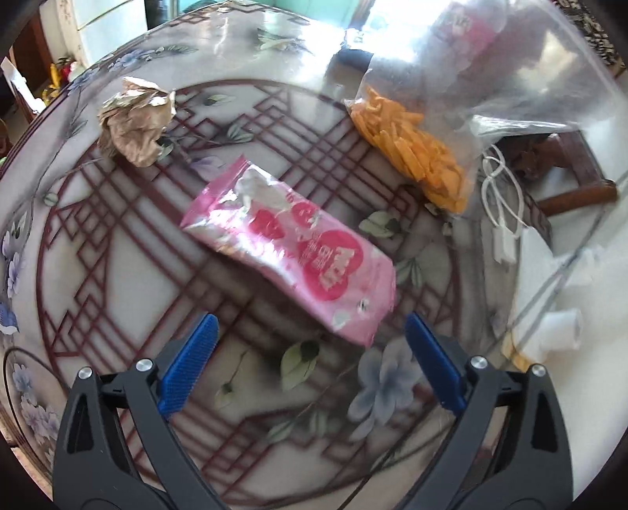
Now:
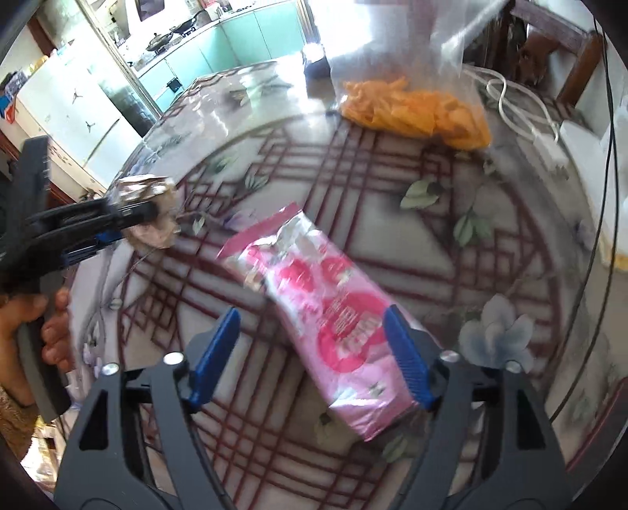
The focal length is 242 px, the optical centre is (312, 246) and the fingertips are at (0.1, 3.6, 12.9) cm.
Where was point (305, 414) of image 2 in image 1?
[209, 380]
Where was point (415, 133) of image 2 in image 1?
[404, 171]
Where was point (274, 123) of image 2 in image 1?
[283, 85]
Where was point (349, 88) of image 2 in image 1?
[371, 95]
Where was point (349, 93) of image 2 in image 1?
[368, 99]
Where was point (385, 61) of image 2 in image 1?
[415, 90]
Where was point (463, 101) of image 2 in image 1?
[461, 169]
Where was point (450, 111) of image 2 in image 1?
[443, 169]
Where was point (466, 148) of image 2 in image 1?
[437, 204]
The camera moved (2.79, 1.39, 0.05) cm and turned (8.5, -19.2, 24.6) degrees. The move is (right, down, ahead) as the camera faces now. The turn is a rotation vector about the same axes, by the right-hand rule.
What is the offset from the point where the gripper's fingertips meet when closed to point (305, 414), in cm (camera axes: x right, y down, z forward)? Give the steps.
In image 1: (209, 380)
Lens distortion: too large to triangulate
Depth by eye: about 13.2 cm
Right of the camera: about -0.5 cm
Down from the camera: about 11.2 cm
Offset = (right, down, depth) - fingertips = (-0.5, 11.2, 13.2) - (0.1, 3.6, 12.9) = (-0.6, 7.6, 0.3) cm
Between the fingers? no
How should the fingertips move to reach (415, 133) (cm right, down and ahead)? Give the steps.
In image 1: (404, 171)
Lens distortion: too large to triangulate
Depth by eye: about 19.3 cm
Right of the camera: about 9.5 cm
Down from the camera: about -10.4 cm
Offset = (right, down, depth) - fingertips = (9.5, -10.4, 19.3) - (0.1, 3.6, 12.9) = (9.4, -14.0, 6.4) cm
Between the fingers? no
